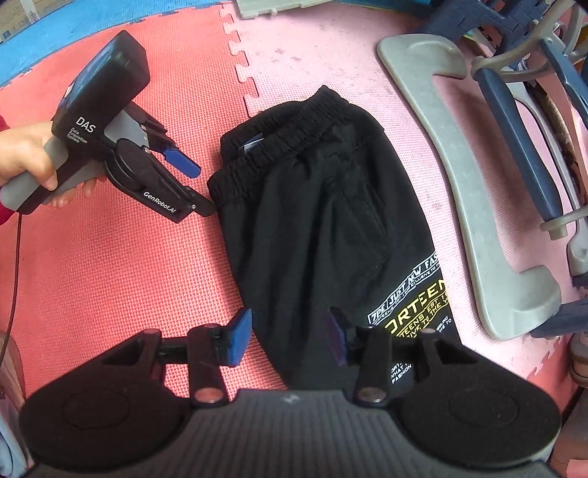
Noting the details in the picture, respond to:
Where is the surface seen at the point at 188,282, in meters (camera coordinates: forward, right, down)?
(0.304, -0.122, 0.049)

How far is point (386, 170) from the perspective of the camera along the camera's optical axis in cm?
33.2

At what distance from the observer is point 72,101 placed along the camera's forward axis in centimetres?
11.9

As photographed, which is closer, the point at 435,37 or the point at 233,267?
the point at 233,267

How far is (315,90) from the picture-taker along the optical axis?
40.3cm

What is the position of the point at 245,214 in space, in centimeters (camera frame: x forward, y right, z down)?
(31.0, -5.4, -2.7)

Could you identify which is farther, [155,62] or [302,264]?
[155,62]

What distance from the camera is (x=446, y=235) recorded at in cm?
39.4

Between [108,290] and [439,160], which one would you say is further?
[439,160]

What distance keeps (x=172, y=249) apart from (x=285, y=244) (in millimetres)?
134

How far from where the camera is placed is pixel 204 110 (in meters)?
0.36

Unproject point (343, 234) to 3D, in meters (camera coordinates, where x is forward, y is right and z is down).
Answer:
(0.316, 0.056, -0.005)

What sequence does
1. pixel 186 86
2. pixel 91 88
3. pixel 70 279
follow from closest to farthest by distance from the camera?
pixel 91 88, pixel 70 279, pixel 186 86

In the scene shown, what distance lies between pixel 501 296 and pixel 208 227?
1.567 ft

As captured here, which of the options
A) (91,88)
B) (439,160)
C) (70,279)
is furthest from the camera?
(439,160)

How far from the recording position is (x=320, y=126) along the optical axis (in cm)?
33.0

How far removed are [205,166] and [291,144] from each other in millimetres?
114

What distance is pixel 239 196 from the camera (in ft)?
1.01

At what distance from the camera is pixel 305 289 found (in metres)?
0.30

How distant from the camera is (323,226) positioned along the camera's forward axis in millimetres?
312

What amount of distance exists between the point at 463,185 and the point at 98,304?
22.55 inches

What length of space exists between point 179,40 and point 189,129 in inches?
8.76

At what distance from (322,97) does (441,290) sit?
297mm
